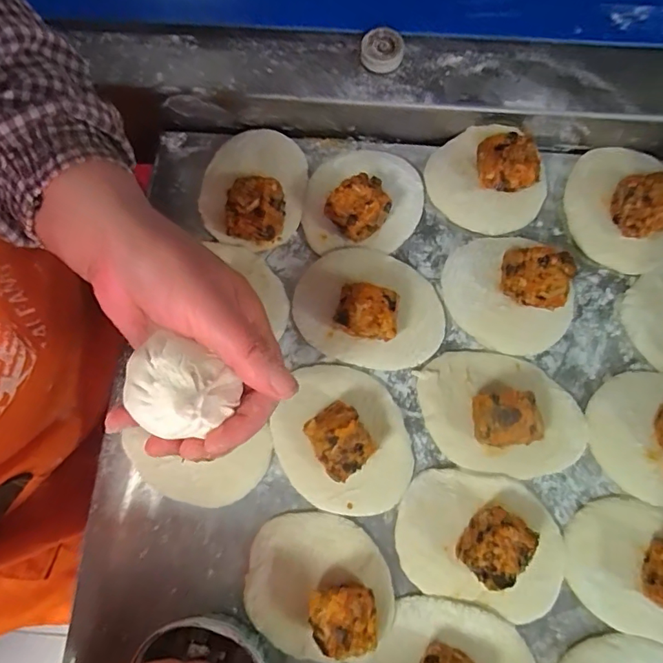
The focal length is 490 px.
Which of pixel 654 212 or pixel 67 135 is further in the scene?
pixel 654 212

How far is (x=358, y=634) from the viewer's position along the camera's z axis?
0.904 feet

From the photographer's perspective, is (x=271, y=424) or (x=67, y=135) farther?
(x=271, y=424)

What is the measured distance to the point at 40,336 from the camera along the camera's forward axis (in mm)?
298

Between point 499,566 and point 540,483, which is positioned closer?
point 499,566

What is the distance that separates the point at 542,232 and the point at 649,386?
0.13 metres

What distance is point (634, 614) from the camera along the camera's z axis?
303 mm

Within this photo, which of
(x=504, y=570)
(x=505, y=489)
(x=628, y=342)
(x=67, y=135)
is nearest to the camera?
(x=67, y=135)

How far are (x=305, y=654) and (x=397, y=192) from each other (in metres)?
0.32

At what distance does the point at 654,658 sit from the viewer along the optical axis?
29.5cm

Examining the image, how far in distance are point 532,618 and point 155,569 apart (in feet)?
0.80

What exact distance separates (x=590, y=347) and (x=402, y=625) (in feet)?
0.74

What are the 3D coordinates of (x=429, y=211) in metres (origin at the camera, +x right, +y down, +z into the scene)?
(0.074, -0.091, 0.371)

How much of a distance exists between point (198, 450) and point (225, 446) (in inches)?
0.71

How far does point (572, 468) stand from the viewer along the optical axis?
332 millimetres

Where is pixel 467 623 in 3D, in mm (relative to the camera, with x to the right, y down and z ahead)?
(84, 180, 301)

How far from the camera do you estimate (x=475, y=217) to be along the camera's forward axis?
1.193ft

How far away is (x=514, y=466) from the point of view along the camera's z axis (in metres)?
0.33

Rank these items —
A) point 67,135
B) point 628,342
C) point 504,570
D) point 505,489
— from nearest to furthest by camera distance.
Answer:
point 67,135, point 504,570, point 505,489, point 628,342

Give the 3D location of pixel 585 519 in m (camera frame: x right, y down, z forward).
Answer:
(0.166, 0.123, 0.319)

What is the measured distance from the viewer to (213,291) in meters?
0.22

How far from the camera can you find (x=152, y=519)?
327 millimetres

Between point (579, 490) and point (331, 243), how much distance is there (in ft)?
0.80
